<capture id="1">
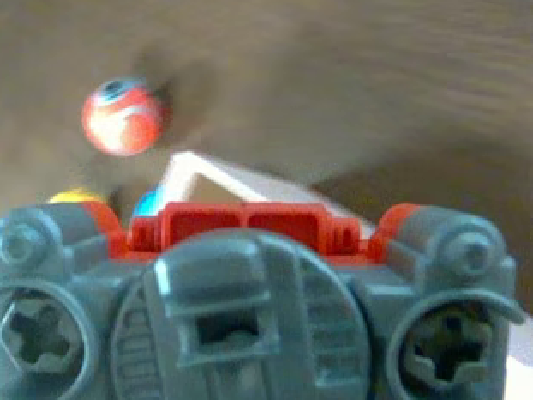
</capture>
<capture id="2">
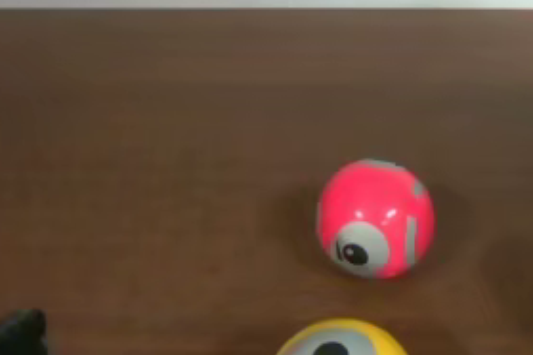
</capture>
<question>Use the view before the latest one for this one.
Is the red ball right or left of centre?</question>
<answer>Left.</answer>
